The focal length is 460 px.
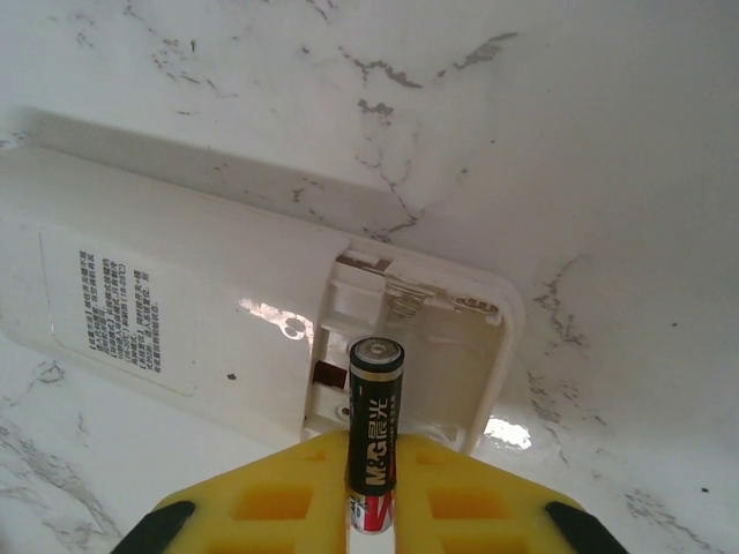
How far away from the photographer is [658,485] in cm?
9.6

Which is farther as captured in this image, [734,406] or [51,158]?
[51,158]

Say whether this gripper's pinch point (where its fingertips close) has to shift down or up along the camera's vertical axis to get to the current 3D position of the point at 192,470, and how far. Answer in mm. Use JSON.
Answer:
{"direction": "down", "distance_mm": 23}

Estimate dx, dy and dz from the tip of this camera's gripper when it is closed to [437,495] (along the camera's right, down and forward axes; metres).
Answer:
(0.010, -0.003, -0.025)

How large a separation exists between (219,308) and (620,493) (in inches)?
3.76

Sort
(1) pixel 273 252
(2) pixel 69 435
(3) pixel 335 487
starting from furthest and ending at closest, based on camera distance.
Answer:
(2) pixel 69 435 → (1) pixel 273 252 → (3) pixel 335 487

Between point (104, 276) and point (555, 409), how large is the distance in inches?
4.00

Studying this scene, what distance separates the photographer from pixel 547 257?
8.7 cm

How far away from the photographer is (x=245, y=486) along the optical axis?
6.9 centimetres

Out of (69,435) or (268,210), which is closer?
(268,210)

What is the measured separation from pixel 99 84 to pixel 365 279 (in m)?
0.077

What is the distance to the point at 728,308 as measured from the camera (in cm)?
8.1

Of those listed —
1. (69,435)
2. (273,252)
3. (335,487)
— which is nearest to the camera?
(335,487)

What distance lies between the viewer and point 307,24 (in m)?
0.085

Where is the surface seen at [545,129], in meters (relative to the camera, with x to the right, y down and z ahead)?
(0.031, -0.026, 0.079)

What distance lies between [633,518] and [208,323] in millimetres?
103

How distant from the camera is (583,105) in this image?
0.076 metres

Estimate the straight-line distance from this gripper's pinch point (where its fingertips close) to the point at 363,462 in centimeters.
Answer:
0.8

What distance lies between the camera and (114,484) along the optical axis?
0.154 meters

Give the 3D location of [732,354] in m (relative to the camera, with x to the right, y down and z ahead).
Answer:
(0.067, 0.014, 0.083)

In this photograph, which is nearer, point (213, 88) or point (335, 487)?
point (335, 487)

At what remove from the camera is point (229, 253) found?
0.293 ft

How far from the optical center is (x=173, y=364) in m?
0.101

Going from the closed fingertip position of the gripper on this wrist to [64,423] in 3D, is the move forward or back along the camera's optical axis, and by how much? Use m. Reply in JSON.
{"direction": "forward", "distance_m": 0.058}

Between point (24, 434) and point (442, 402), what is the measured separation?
6.16 inches

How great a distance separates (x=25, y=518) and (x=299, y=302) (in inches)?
7.07

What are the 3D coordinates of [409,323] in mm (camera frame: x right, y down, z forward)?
(8, 8, 86)
